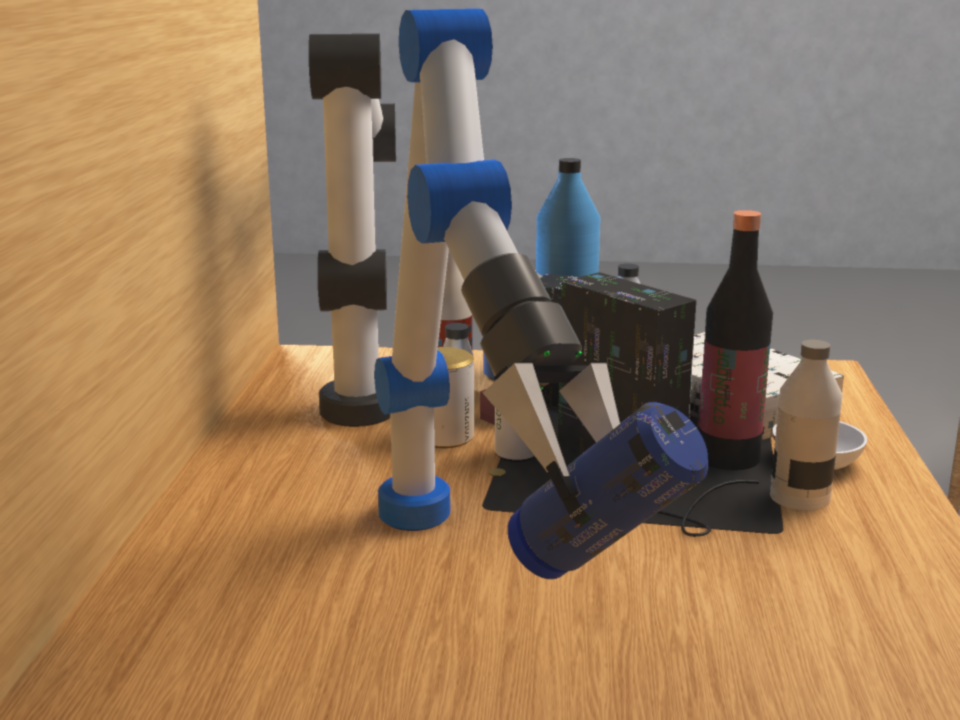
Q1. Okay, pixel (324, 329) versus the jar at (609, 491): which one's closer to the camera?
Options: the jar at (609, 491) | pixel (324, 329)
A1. the jar at (609, 491)

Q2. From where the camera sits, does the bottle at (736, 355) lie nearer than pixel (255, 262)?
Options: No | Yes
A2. Yes

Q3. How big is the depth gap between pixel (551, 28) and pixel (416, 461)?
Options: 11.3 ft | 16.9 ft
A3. 11.3 ft

